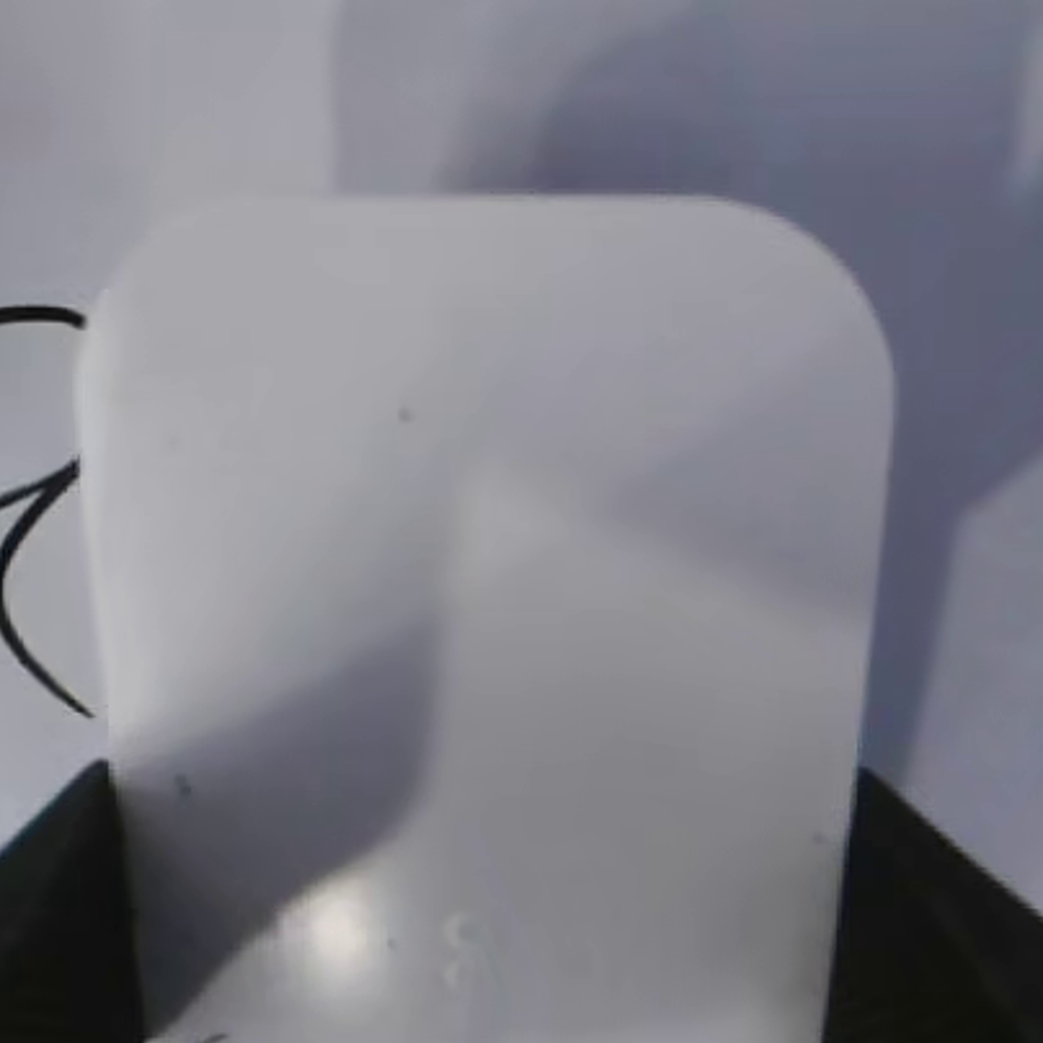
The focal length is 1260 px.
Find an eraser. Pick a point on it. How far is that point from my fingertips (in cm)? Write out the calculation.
Where the fingertips would meet: at (474, 838), depth ~ 12.1 cm
Eraser: at (481, 571), depth ~ 10.3 cm
Ahead = object depth - fingertip depth = 10.3 - 12.1 = -1.8 cm
Right of the fingertips ~ 0.1 cm
Down from the fingertips ~ -2.6 cm
Distance = sqrt(ahead**2 + right**2 + down**2) = sqrt((-1.8)**2 + 0.1**2 + (-2.6)**2) = 3.2 cm
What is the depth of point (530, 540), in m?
0.102
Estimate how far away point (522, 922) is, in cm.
11.2
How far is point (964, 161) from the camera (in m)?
0.146
